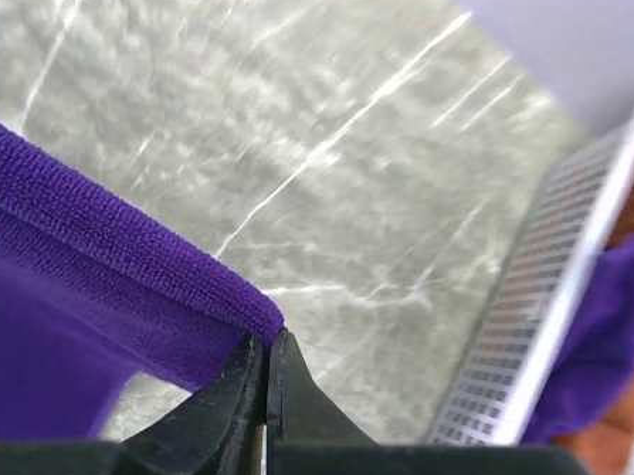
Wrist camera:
The point at (2, 221) lies at roughly 125 mm from the camera.
The point at (71, 38) lies at roughly 311 mm from the camera.
The point at (271, 104) lies at roughly 358 mm from the camera.
The point at (420, 367) lies at roughly 398 mm from the camera.
